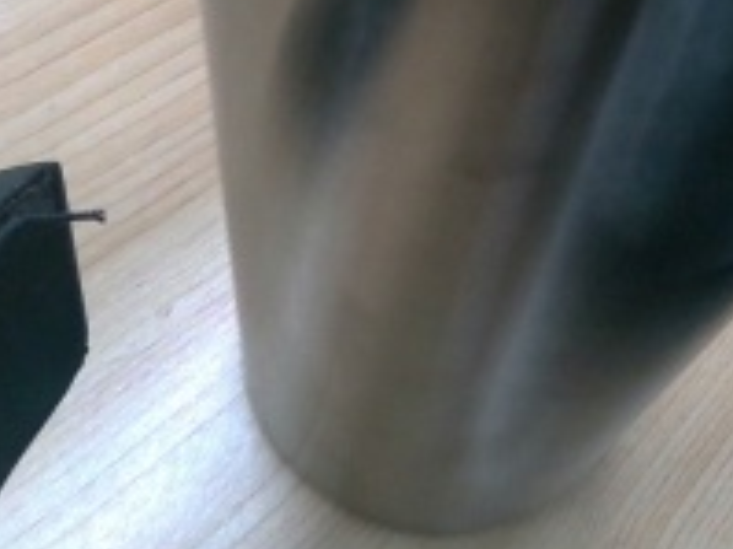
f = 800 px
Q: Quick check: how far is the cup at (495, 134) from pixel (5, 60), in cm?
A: 19.0cm
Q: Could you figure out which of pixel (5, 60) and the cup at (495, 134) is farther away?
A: pixel (5, 60)
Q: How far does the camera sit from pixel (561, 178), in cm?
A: 7.6cm
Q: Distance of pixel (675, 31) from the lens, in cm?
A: 6.1cm
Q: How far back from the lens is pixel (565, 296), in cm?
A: 9.1cm
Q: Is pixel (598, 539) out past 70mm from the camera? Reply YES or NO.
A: YES
